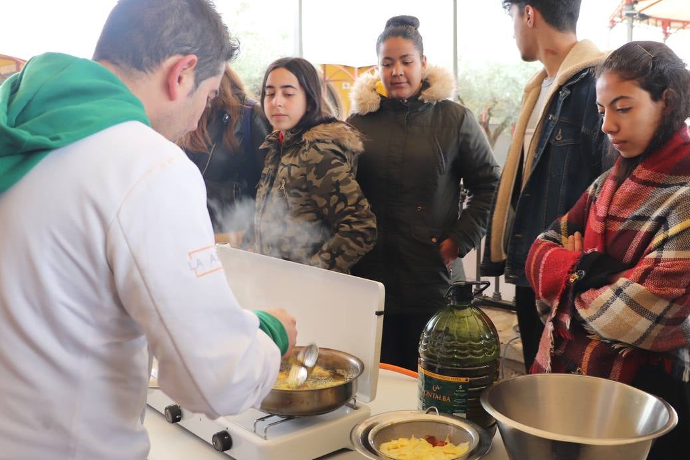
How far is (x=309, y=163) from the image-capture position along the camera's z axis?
227 centimetres

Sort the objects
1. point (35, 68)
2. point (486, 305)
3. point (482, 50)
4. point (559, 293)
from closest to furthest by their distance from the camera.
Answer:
point (35, 68), point (559, 293), point (486, 305), point (482, 50)

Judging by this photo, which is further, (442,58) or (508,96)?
(508,96)

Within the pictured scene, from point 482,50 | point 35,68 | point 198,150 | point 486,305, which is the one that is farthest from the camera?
point 482,50

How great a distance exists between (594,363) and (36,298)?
1211mm

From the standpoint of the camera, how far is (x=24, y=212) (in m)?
0.82

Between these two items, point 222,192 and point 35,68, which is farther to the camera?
point 222,192

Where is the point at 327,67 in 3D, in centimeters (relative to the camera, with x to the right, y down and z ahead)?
(-22, -198, 746)

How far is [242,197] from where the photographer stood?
2695 mm

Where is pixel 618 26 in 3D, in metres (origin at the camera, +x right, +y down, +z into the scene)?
(2.78, -2.07, 6.36)

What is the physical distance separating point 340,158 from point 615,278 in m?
1.13

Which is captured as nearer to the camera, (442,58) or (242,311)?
(242,311)

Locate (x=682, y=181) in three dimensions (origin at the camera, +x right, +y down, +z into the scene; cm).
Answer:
(76, -11, 144)

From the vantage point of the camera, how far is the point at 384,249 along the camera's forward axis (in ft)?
8.21

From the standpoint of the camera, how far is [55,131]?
819 mm

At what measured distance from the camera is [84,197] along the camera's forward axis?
0.81 metres

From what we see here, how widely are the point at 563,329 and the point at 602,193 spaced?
37cm

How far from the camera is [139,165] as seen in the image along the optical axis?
2.68 feet

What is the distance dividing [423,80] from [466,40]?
15.2ft

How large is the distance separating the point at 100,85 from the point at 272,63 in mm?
1657

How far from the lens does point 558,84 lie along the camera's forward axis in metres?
2.13

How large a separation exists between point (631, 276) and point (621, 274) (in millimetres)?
38

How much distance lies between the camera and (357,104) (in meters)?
2.63
